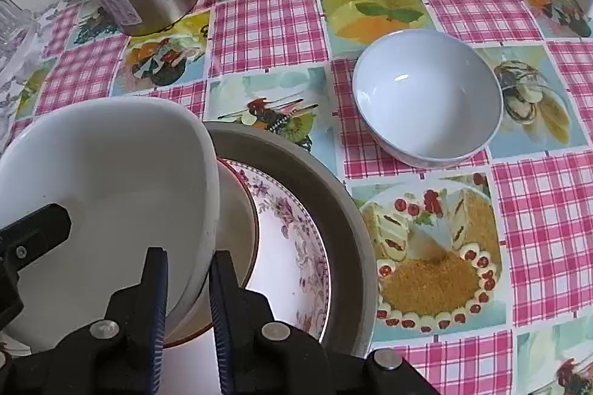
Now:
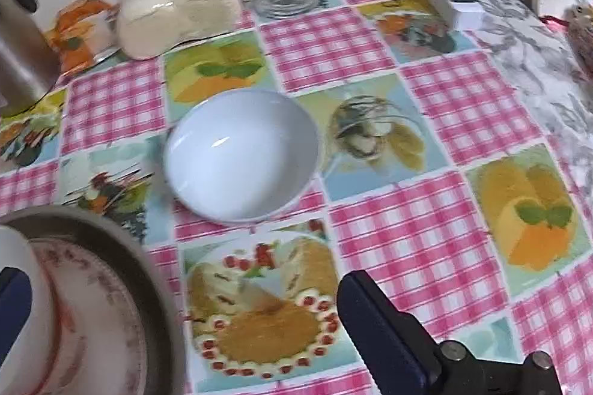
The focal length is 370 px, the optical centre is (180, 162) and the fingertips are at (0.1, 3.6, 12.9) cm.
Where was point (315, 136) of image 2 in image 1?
[497, 88]
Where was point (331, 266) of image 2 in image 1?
[492, 223]
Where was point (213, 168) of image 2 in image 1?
[391, 106]
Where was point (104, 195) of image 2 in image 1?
[264, 122]
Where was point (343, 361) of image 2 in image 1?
[495, 322]
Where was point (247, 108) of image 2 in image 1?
[427, 50]
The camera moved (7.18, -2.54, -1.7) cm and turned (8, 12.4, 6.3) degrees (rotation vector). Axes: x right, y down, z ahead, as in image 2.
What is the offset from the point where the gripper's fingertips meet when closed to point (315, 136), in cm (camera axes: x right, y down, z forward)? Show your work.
Same point in image 1: (497, 88)
Lens distortion: too large to triangulate
Estimated depth ≈ 24.7 cm
Right of the camera ≈ 9.5 cm
Down from the camera ≈ -1.8 cm
From the fingertips = (right, down, depth) − fingertips = (9.5, -1.8, 24.7) − (0.1, 3.6, 12.9) = (9.4, -5.4, 11.8) cm
Is that point where the fingertips would close? no
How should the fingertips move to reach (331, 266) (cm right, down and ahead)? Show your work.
Same point in image 1: (492, 223)
Lens distortion: too large to triangulate
Estimated depth ≈ 24.5 cm
Right of the camera ≈ 10.9 cm
Down from the camera ≈ 7.6 cm
From the fingertips = (right, down, depth) − fingertips = (10.9, 7.6, 24.5) − (0.1, 3.6, 12.9) = (10.8, 4.0, 11.6) cm
Is that point where the fingertips would close? no
